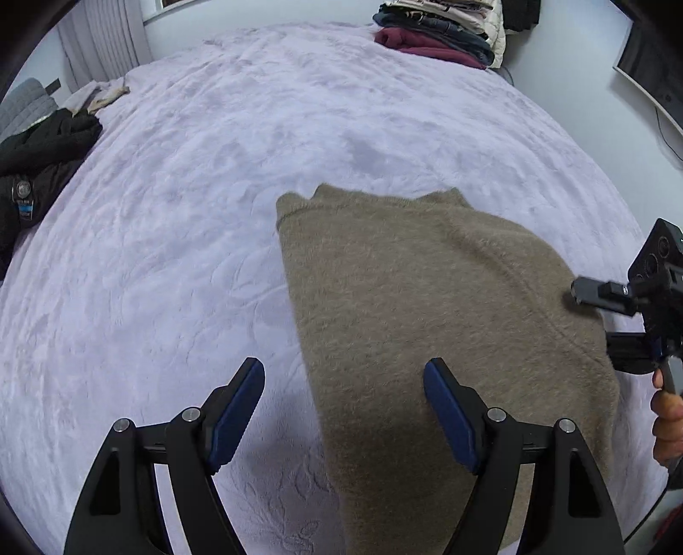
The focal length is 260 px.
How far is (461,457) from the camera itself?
63mm

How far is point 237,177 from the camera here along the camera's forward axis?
0.236 meters

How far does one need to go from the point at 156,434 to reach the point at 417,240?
178 mm

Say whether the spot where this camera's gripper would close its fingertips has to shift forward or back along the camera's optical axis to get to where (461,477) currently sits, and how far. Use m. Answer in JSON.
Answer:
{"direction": "back", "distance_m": 0.028}

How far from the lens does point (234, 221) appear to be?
21.4 centimetres

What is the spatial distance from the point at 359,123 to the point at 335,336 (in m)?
0.261

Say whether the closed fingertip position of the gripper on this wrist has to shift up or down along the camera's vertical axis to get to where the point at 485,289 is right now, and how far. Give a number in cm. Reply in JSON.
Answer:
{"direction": "up", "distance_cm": 3.5}

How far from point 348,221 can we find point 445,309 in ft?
0.278

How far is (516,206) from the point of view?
0.758 ft

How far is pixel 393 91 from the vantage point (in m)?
0.322

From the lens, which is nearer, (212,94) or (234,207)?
(234,207)

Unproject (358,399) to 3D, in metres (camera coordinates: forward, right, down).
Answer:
(0.122, 0.007, 0.054)

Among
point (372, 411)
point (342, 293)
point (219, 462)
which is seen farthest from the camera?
point (342, 293)

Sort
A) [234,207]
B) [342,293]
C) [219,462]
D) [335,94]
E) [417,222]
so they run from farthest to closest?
[335,94] > [234,207] > [417,222] > [342,293] > [219,462]

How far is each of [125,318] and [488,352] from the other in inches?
11.00

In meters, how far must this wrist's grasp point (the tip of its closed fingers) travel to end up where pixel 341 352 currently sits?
0.003

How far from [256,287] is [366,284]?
0.284ft

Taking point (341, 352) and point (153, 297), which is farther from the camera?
point (153, 297)

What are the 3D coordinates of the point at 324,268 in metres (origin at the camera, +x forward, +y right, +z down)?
(0.158, -0.011, -0.013)

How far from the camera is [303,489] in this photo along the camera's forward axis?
0.131 metres

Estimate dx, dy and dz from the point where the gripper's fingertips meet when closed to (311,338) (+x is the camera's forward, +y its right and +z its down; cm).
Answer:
(0.8, -1.7, -0.9)

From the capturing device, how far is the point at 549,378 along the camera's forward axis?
0.120 m

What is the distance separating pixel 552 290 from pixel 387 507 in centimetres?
17.6

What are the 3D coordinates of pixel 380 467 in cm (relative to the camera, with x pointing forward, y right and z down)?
(11.1, 1.9, 9.0)

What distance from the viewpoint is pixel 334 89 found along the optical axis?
320 millimetres

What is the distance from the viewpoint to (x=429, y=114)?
29.0cm
